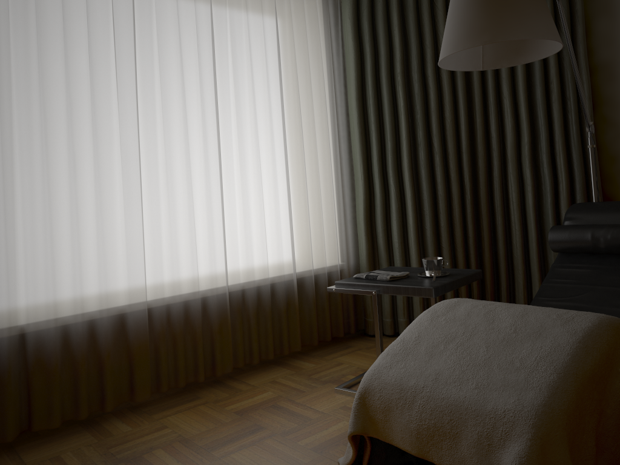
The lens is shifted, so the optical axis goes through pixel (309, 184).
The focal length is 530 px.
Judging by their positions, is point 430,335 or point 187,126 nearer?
point 430,335

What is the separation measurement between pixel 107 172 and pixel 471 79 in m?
2.28

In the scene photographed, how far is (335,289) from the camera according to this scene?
2501mm

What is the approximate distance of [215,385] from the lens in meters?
2.72

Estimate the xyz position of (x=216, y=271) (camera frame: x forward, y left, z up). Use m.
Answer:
(2.78, 0.49, -0.45)

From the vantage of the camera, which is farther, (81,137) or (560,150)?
(560,150)

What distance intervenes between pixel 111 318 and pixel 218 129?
109cm

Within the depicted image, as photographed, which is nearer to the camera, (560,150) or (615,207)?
(615,207)

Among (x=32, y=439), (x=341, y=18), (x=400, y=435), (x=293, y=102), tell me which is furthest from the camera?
(x=341, y=18)

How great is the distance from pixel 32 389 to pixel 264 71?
1.96 metres

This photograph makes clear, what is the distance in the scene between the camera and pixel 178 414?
2389 millimetres

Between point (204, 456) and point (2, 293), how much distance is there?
1.03 meters

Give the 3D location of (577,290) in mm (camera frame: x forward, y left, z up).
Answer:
(2347, -1176, -465)

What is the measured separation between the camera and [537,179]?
3.41m

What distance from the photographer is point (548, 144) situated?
3349 mm

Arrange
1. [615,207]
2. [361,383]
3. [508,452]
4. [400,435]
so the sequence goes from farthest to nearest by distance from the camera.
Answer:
[615,207] > [361,383] > [400,435] > [508,452]

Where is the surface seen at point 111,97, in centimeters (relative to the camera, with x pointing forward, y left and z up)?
(252, 94, 41)

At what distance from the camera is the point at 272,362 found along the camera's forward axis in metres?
3.05

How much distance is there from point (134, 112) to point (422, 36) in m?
1.89

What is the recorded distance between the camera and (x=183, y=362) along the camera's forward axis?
2634mm

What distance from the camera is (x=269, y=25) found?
3.16 m

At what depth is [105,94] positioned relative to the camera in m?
2.49

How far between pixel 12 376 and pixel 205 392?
88 cm
